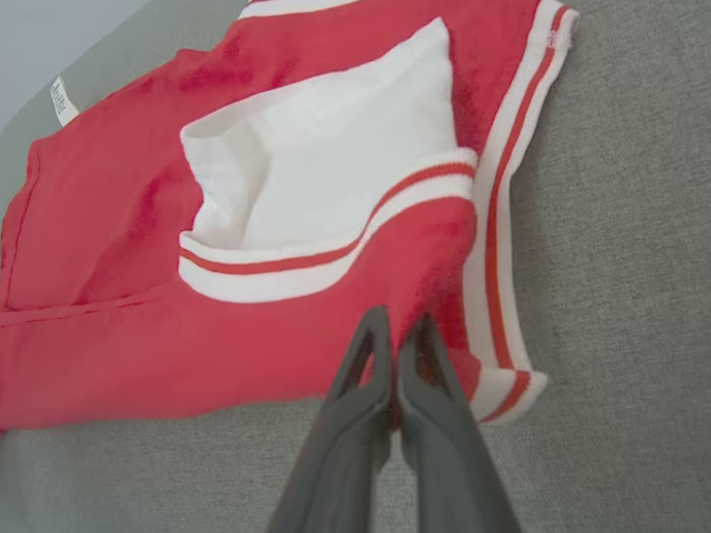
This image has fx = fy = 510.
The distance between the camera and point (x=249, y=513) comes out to twenty-three centimetres.
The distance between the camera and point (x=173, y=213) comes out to twenty-nine centimetres.
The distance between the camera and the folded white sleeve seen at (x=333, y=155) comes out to twenty-two centimetres.
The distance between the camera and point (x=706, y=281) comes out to fourteen centimetres.
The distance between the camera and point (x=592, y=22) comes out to eighteen centimetres.
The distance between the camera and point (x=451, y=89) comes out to nineteen centimetres.
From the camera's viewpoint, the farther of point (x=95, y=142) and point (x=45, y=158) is point (x=45, y=158).
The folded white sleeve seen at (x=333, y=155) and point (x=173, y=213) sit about twelve centimetres from each other.
